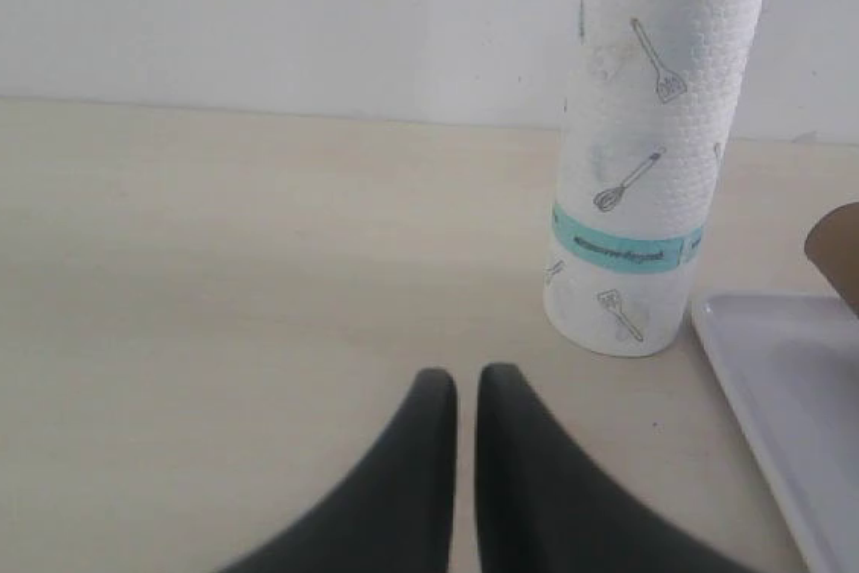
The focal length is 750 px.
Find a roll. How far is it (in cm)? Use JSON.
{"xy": [668, 8], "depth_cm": 31.4}
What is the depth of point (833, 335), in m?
0.45
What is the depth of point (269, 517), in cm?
31.9
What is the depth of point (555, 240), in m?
0.41
